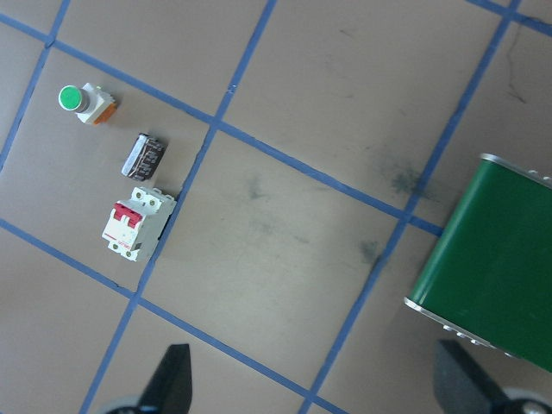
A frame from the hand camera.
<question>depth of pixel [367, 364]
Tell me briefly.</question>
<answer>Close to 45.8 cm.</answer>
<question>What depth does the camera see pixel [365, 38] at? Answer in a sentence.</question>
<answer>It's roughly 44.3 cm from the lens.</answer>
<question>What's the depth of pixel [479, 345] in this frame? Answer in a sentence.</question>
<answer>I'd say 43.9 cm.</answer>
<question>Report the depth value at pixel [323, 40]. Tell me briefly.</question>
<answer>45.0 cm or so.</answer>
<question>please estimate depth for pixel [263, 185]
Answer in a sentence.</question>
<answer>I'd estimate 46.7 cm.</answer>
